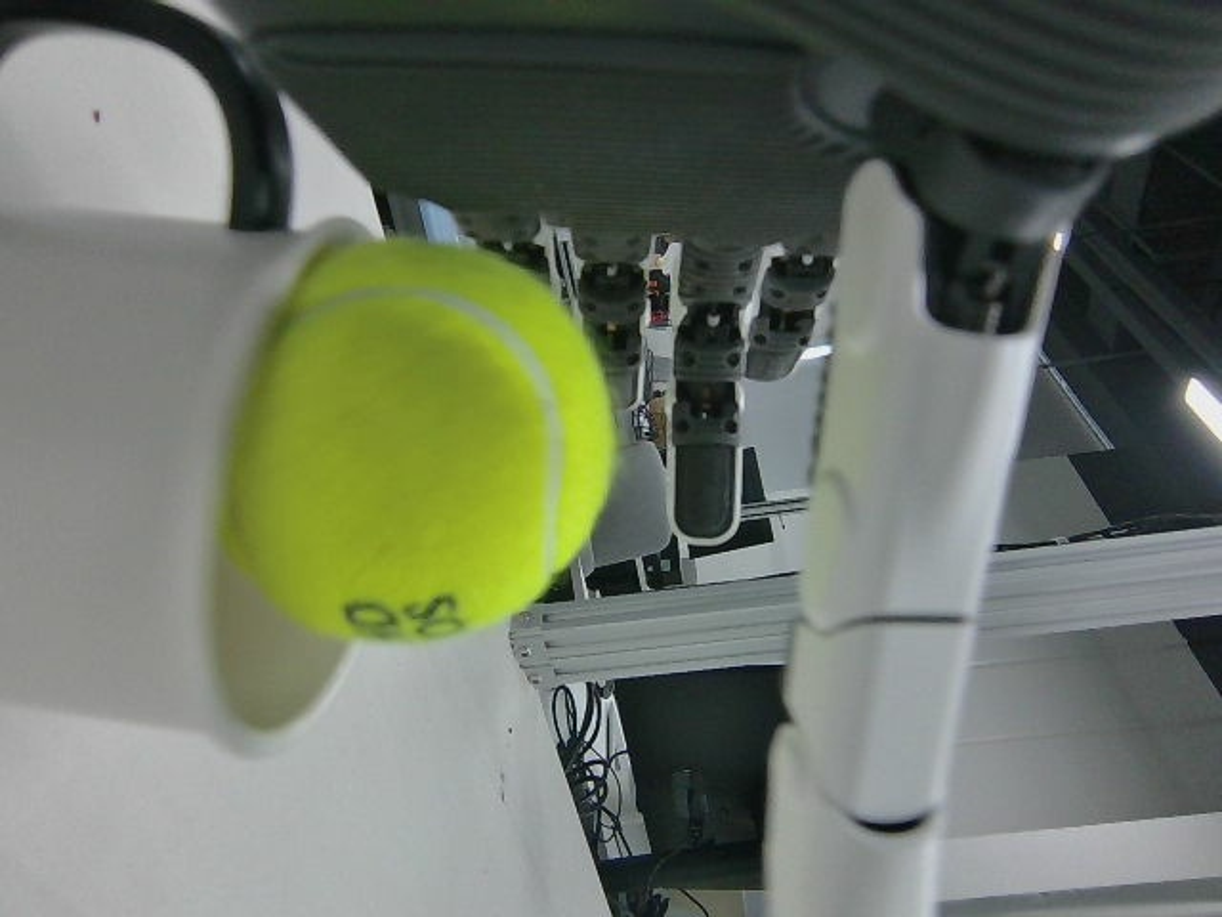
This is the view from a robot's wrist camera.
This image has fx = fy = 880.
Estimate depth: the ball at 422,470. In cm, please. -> 12.4 centimetres
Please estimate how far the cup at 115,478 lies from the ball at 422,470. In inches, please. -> 1.7 inches
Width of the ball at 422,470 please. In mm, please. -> 57 millimetres
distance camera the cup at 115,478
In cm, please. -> 12.3 centimetres
